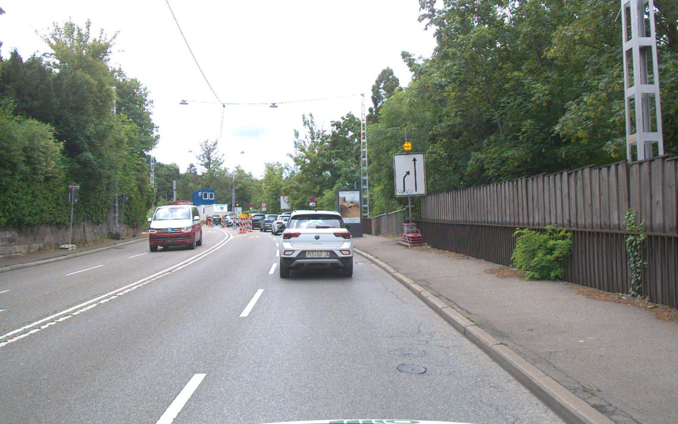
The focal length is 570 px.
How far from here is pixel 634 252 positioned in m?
8.39

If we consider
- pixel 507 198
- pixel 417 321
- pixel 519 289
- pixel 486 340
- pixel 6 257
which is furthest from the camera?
pixel 6 257

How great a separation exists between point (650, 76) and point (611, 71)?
162cm

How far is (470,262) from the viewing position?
14.8m

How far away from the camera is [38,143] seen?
21.9m

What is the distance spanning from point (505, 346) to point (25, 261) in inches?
764

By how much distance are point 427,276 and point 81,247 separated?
2192cm

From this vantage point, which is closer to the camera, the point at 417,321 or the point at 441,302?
the point at 417,321

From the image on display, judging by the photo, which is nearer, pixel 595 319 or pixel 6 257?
pixel 595 319

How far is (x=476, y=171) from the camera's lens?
21002 millimetres

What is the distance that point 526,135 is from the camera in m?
17.8

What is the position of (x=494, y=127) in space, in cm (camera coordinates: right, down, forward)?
(530, -272, 2007)

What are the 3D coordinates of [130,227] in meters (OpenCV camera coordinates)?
(-16.38, 1.38, 43.61)

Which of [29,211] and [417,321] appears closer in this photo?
[417,321]

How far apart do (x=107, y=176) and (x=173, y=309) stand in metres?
24.5

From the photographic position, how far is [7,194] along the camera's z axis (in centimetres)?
2082

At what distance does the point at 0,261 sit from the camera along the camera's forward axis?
1990 centimetres

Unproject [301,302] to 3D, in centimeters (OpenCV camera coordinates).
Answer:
(-72, 150, 950)

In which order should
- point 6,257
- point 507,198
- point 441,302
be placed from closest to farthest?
point 441,302 → point 507,198 → point 6,257

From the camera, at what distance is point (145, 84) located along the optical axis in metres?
45.1

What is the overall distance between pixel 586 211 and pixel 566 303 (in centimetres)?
255

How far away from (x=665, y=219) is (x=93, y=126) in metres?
27.7

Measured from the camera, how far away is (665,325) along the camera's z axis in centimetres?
633
